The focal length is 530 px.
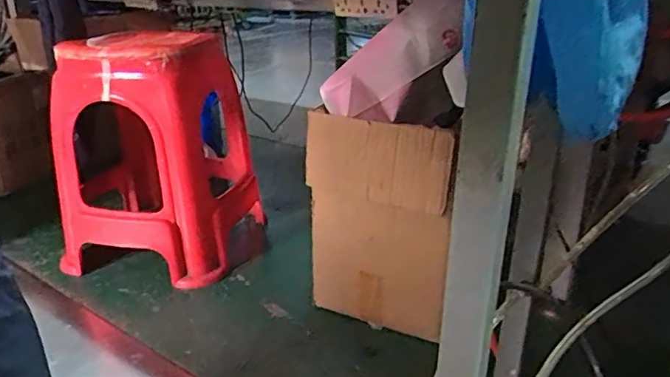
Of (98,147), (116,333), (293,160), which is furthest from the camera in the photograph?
(293,160)

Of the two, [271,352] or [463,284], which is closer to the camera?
[463,284]

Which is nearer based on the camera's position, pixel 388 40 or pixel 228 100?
pixel 388 40

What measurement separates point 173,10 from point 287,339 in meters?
1.200

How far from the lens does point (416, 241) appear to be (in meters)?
0.831

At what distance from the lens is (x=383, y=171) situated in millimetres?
810

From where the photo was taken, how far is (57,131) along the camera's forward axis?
1.066m

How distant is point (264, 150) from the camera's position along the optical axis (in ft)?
7.465

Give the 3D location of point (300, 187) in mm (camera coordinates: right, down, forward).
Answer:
(-142, -5, 2179)

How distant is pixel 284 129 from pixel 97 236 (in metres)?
1.214

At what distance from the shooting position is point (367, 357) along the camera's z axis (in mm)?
903

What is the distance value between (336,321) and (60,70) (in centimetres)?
72.4

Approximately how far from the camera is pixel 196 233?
111.2cm

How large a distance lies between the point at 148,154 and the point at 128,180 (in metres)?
0.089

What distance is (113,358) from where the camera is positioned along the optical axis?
91.0cm

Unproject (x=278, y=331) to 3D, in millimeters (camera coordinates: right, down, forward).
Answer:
(-103, 258, 959)

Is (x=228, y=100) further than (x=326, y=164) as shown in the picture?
Yes

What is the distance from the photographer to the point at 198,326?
38.55 inches

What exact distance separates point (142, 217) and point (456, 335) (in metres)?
0.892

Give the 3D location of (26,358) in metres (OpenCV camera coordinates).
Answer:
(-0.229, 0.126, 0.394)

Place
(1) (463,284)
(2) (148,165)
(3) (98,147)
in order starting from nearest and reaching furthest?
(1) (463,284) → (3) (98,147) → (2) (148,165)

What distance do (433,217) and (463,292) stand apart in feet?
1.636

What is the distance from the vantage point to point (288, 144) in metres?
2.215
